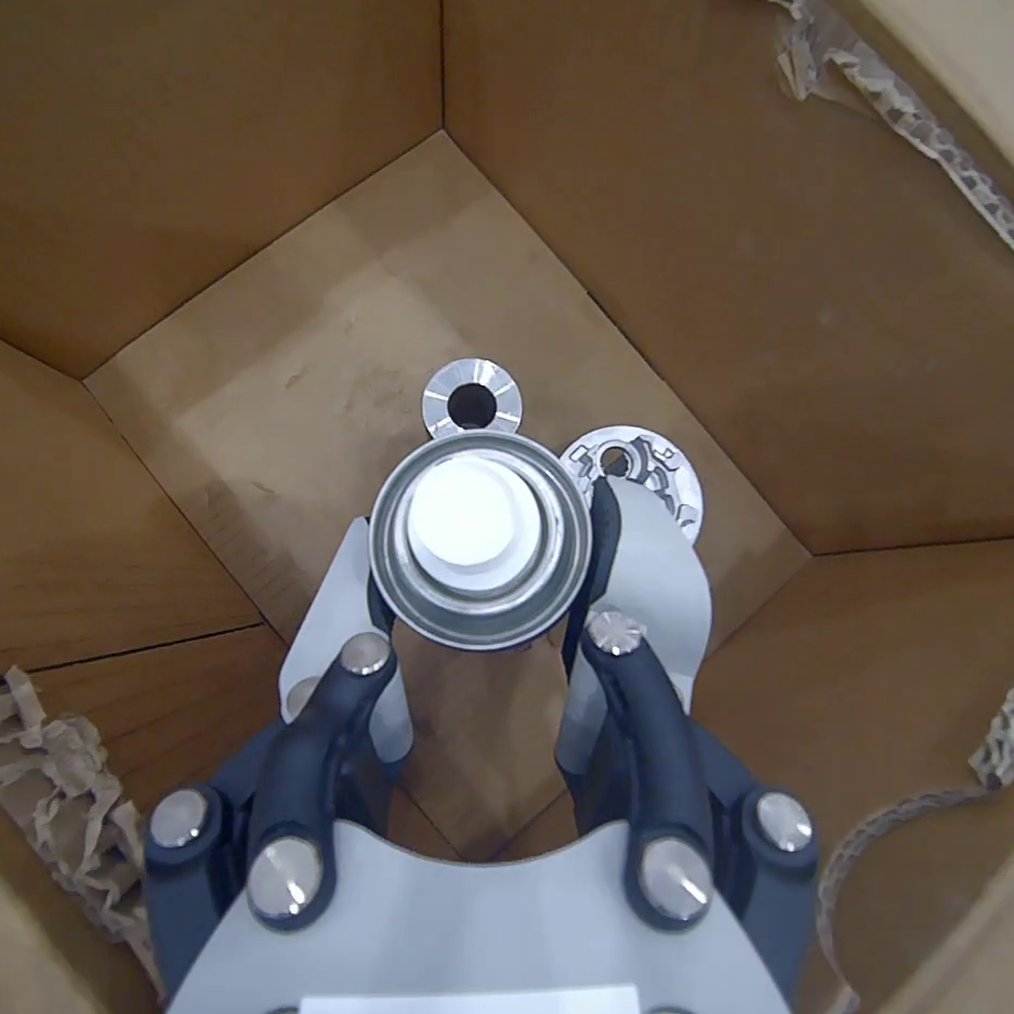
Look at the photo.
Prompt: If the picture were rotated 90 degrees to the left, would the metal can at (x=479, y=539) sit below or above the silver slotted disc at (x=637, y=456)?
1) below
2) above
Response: 1) below

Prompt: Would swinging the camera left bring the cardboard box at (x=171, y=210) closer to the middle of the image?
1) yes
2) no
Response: 1) yes

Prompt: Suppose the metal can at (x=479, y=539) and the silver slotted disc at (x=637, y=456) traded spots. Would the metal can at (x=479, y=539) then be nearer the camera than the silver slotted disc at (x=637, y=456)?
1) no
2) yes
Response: 1) no

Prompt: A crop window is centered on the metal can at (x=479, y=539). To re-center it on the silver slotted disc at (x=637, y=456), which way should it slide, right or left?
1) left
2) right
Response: 2) right

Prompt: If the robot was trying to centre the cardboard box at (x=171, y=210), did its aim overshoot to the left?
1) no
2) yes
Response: 1) no

